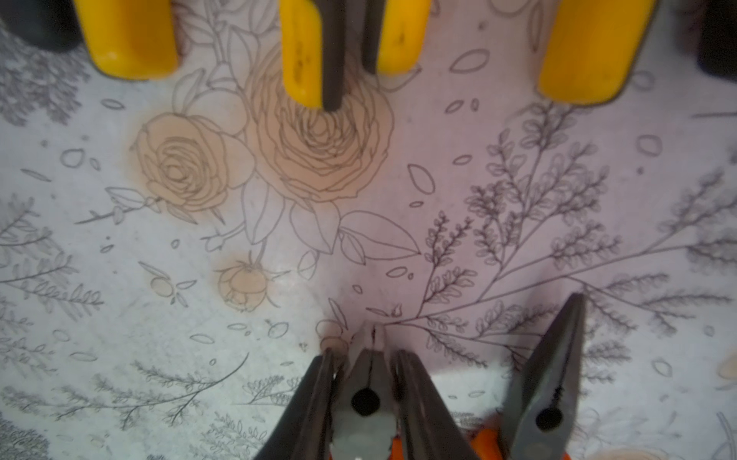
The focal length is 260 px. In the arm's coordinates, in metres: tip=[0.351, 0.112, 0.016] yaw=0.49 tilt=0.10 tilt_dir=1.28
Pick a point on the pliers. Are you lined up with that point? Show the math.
Pliers: pixel (369, 398)
Going straight down, the gripper lands at: (364, 372)
Gap right in the image ≈ 0.001 m
Gap up in the image ≈ 0.005 m, after correcting for the viewing angle (in raw pixels, the point is below the landing spot)
Image right, in the arm's axes = (cos(yaw), sin(yaw)) = (cos(0.49), sin(0.49)) = (0.882, 0.471)
Image up, in the arm's axes = (-sin(yaw), cos(yaw)) = (-0.471, 0.882)
Move = gap right * image right + gap up * image up = 0.001 * (0.882, 0.471) + 0.005 * (-0.471, 0.882) = (-0.001, 0.005) m
New position = tip + move = (0.351, 0.112) + (-0.001, 0.005) = (0.350, 0.117) m
Length of the move = sqrt((-0.001)^2 + 0.005^2) = 0.005 m
Lined up (within 0.02 m)? 0.005 < 0.02, so yes
